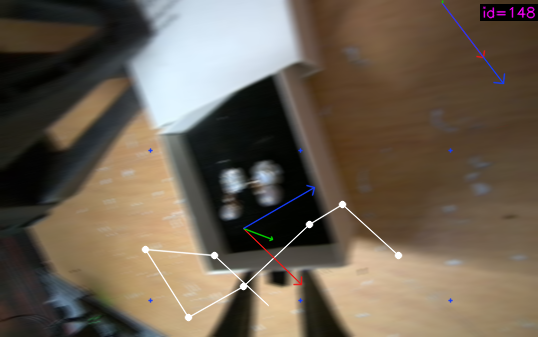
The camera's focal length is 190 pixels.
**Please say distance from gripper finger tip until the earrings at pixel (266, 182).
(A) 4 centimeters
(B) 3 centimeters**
A

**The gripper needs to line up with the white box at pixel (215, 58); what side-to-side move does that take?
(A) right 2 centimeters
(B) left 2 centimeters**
B

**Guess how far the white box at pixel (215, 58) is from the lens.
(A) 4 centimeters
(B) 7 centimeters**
B

